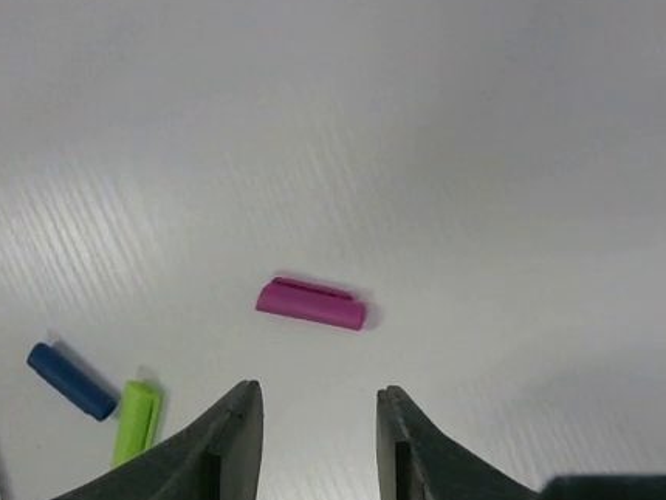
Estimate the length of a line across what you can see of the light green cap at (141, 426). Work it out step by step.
Actual span ≈ 1.5 cm
Edges: (119, 423), (156, 428)
Span in the image = sqrt((156 - 119)^2 + (428 - 423)^2) = 37 px
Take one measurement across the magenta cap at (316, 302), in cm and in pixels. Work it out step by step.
Actual span ≈ 4.1 cm
Edges: (262, 292), (365, 312)
Span in the image = sqrt((365 - 262)^2 + (312 - 292)^2) = 105 px
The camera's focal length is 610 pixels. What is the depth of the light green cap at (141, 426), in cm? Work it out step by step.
Depth = focal length * actual span / span in the image = 610 * 1.5 / 37 = 24.7 cm
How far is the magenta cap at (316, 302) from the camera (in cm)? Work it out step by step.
Depth = focal length * actual span / span in the image = 610 * 4.1 / 105 = 23.8 cm
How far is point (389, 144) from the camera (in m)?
0.23
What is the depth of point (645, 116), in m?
0.21
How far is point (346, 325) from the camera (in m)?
0.23
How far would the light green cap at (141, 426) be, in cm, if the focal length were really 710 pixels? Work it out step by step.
Depth = focal length * actual span / span in the image = 710 * 1.5 / 37 = 28.8 cm
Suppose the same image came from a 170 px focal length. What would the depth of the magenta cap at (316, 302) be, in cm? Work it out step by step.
Depth = focal length * actual span / span in the image = 170 * 4.1 / 105 = 6.6 cm
